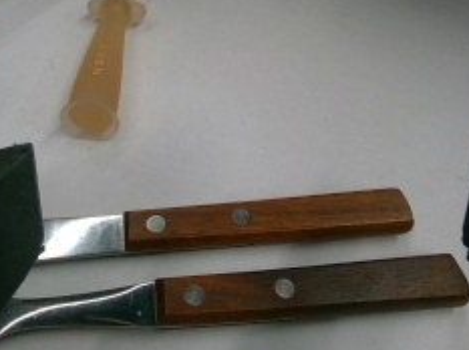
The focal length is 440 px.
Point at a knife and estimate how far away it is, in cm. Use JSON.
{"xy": [413, 282], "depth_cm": 13.4}
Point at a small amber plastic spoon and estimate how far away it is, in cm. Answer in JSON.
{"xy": [89, 113], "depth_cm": 16.1}
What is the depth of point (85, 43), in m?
0.202
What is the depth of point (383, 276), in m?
0.134
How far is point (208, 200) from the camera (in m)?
0.157
